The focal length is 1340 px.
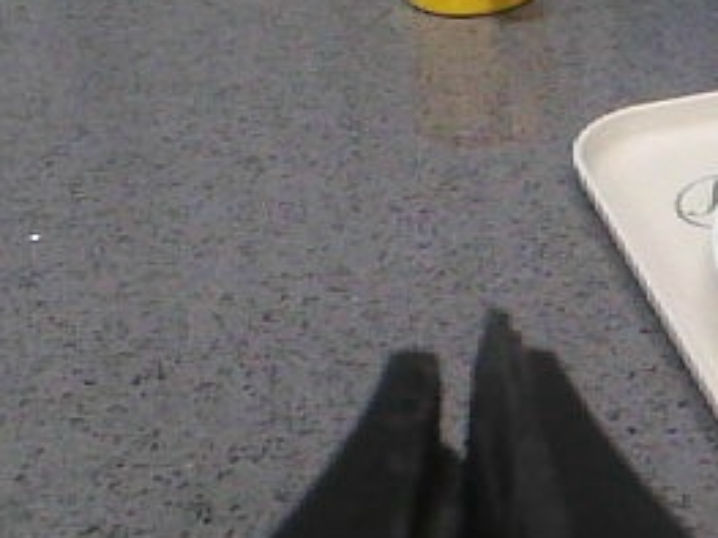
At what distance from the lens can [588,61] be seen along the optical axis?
0.549 m

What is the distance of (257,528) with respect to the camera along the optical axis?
1.135 feet

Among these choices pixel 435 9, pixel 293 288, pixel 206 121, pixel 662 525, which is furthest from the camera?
pixel 435 9

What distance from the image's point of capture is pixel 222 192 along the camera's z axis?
1.615ft

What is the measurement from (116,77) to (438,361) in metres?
0.267

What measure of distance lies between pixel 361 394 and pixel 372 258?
0.227 ft

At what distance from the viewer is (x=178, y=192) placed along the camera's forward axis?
496 mm

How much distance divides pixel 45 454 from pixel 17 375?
0.131ft

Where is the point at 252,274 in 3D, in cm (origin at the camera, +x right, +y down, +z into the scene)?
(-3.5, 0.2, 44.5)

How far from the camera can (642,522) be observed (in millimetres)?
88

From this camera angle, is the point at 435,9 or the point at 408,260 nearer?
the point at 408,260

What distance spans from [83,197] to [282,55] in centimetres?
12.9

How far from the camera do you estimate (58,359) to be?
16.49 inches

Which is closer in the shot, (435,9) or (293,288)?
(293,288)

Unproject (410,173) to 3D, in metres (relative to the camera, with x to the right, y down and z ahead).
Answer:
(0.019, -0.035, 0.488)

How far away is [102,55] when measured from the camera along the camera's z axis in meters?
0.610

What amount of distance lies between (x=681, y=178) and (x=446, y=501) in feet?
1.209

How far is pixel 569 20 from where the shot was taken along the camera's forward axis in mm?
588

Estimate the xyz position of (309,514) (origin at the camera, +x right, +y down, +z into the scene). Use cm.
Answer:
(-0.3, 1.6, 9.2)

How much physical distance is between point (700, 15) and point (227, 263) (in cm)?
25.5

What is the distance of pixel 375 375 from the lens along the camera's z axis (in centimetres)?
39.1

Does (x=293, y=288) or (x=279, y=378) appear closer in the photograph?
(x=279, y=378)

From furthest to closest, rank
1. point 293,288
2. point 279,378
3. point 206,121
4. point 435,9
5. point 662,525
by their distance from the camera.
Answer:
point 435,9 > point 206,121 > point 293,288 > point 279,378 > point 662,525
